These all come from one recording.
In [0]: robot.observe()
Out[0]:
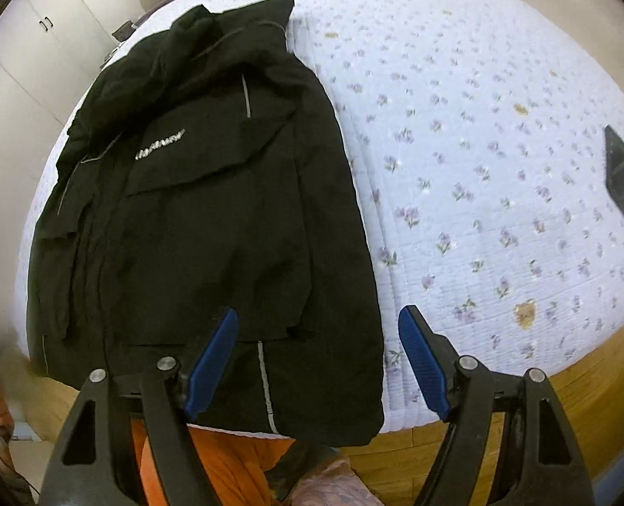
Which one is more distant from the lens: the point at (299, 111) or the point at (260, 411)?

the point at (299, 111)

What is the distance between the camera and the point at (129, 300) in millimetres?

~176 mm

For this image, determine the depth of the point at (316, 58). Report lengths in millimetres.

~248 mm

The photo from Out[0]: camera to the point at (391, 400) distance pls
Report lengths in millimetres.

~150 mm

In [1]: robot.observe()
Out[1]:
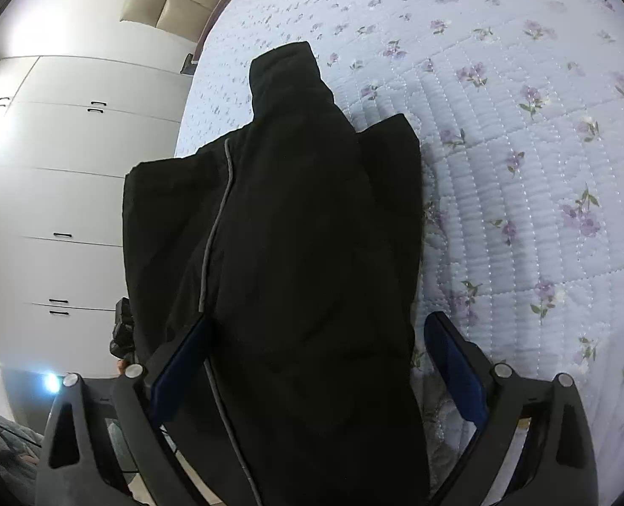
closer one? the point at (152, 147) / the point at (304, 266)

the point at (304, 266)

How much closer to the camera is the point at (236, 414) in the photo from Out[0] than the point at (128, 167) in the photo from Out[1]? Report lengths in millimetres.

1074 mm

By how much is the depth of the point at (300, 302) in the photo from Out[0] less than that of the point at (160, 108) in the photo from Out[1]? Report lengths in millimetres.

1204 mm

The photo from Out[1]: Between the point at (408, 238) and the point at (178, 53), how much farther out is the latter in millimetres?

~1195 mm

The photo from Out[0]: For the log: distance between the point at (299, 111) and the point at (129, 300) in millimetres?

~214 mm

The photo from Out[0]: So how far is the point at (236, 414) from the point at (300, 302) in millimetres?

~93 mm

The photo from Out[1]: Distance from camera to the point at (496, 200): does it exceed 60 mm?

yep

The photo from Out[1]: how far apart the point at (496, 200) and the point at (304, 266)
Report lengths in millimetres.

~92 mm

